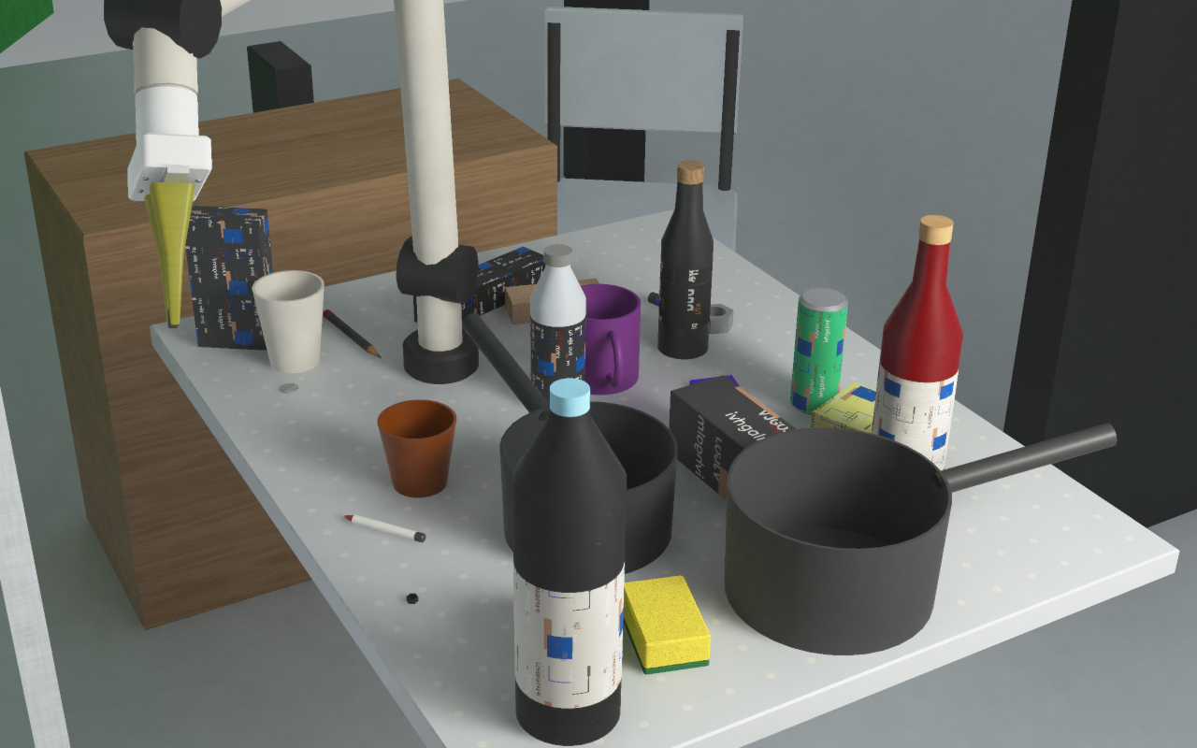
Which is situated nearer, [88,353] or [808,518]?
[808,518]

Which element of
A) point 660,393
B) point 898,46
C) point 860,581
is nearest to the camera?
point 860,581

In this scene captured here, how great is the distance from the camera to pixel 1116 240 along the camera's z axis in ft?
9.18

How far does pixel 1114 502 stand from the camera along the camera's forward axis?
314.6 cm

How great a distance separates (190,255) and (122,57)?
4.19 metres

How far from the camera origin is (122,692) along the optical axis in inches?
109.30

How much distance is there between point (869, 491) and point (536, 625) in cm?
43.0

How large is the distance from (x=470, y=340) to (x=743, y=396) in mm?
354

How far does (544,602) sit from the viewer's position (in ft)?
4.09

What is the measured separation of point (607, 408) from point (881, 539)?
0.30 m

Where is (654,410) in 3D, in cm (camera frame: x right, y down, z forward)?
(6.1, 4.1, 178.1)

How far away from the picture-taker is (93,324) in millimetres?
2641

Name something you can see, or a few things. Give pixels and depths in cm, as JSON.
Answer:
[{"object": "can", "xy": [818, 348], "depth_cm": 173.3}, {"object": "bottle", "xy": [557, 323], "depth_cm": 170.9}]

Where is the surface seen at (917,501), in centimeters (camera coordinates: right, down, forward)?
(29.9, 11.9, 150.9)

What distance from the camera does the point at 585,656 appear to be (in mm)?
1270

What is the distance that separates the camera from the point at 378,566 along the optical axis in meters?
1.52

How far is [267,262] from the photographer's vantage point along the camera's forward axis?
1858 millimetres

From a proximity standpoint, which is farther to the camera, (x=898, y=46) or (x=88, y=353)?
(x=898, y=46)
